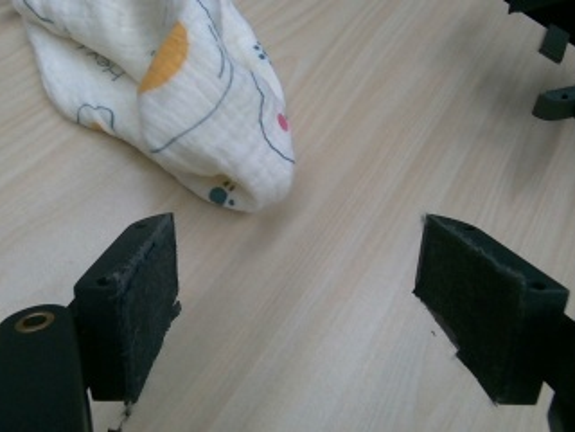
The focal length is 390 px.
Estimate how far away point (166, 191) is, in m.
0.201
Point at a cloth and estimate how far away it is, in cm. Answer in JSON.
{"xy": [180, 98], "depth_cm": 15.3}
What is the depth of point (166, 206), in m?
0.198
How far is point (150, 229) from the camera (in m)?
0.091
